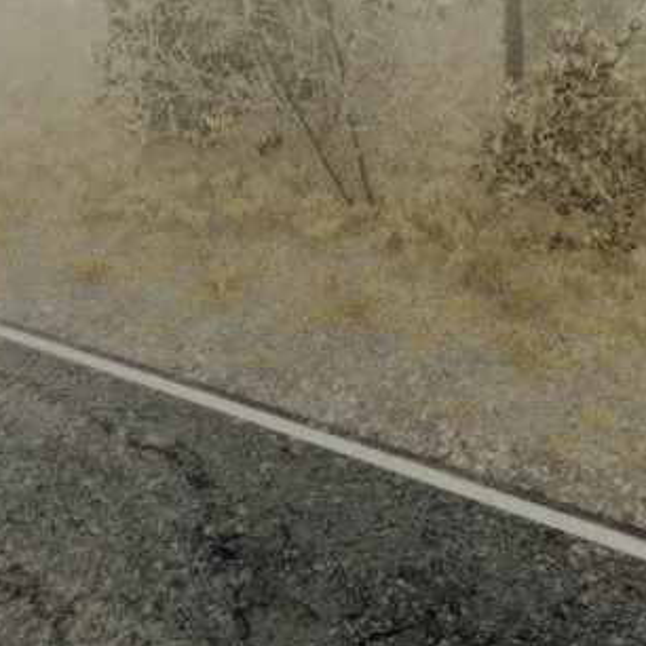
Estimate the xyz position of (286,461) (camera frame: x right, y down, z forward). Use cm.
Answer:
(-32, 136, 685)

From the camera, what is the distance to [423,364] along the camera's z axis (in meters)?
7.66

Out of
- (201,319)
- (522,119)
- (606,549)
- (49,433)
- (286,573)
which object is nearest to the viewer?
(606,549)

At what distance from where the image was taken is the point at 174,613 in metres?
5.83

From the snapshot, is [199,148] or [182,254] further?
[199,148]

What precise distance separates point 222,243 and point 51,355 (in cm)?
291

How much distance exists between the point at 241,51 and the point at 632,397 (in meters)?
7.90

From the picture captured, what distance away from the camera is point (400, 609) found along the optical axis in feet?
17.6

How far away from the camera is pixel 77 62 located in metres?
19.1

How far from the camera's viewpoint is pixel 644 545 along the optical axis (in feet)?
17.3

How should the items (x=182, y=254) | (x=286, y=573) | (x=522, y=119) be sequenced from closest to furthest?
(x=286, y=573)
(x=522, y=119)
(x=182, y=254)

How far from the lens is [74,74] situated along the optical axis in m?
18.4

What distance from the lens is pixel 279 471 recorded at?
22.2 feet

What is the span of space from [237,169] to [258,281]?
9.94 feet

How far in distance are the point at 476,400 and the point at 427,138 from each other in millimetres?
6186

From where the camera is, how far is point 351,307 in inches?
321

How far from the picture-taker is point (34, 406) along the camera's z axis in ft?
27.4

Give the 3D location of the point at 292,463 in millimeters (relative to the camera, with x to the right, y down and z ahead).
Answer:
(-256, 1375, 6807)

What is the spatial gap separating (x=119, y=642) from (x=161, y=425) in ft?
7.80

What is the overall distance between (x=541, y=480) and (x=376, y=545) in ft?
5.38

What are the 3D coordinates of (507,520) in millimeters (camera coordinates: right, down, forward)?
(1627, 1710, 5759)

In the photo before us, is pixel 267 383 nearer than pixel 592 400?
No
